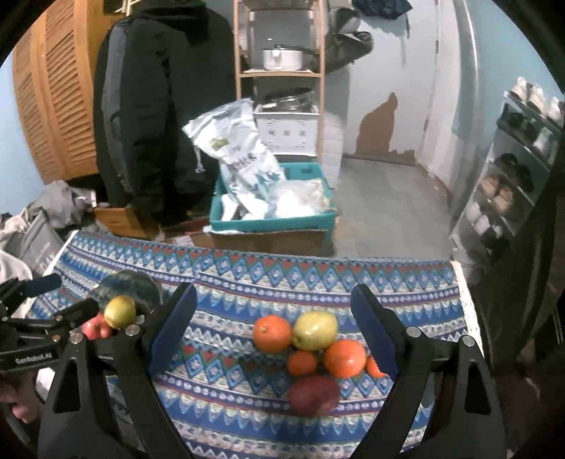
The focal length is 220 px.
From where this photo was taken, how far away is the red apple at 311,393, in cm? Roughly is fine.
22 cm or so.
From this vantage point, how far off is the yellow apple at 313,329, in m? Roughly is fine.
0.30 m, roughly.
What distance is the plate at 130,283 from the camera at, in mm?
Depth: 386 mm.
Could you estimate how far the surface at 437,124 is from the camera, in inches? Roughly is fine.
Depth: 46 in.
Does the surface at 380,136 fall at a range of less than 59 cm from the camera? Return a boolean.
false
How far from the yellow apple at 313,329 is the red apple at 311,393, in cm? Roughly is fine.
Close to 10 cm.
